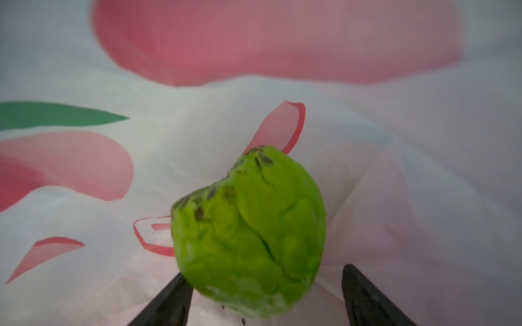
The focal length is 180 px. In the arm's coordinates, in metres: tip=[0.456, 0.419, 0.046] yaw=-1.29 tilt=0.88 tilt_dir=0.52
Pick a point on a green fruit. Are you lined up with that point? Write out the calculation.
Green fruit: at (225, 239)
Where the gripper would land, going straight down: (263, 271)
Offset right in the image ≈ -0.004 m
Offset up in the image ≈ 0.014 m
Image right, in the arm's axes = (cos(yaw), sin(yaw)) = (cos(-1.29), sin(-1.29)) = (0.277, -0.961)
Image up, in the arm's axes = (-sin(yaw), cos(yaw)) = (0.961, 0.277)
Move = offset right × image right + offset up × image up = -0.004 × (0.277, -0.961) + 0.014 × (0.961, 0.277) = (0.012, 0.008) m
Goal = tip + move = (0.456, 0.419) + (0.012, 0.008) = (0.468, 0.427) m
Distance to move = √(0.012² + 0.008²) = 0.014 m
Lined up (within 0.02 m)? 0.014 < 0.02, so yes
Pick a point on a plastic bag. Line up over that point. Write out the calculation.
Plastic bag: at (126, 129)
Where the gripper would land, going straight down: (263, 271)
Offset right in the image ≈ -0.174 m
Offset up in the image ≈ 0.128 m
Image right, in the arm's axes = (cos(yaw), sin(yaw)) = (cos(-1.29), sin(-1.29)) = (0.277, -0.961)
Image up, in the arm's axes = (-sin(yaw), cos(yaw)) = (0.961, 0.277)
Move = offset right × image right + offset up × image up = -0.174 × (0.277, -0.961) + 0.128 × (0.961, 0.277) = (0.075, 0.203) m
Goal = tip + move = (0.456, 0.419) + (0.075, 0.203) = (0.531, 0.622) m
Distance to move = √(0.075² + 0.203²) = 0.216 m
Lined up before the move (within 0.02 m)? 0.216 ≥ 0.02, so no
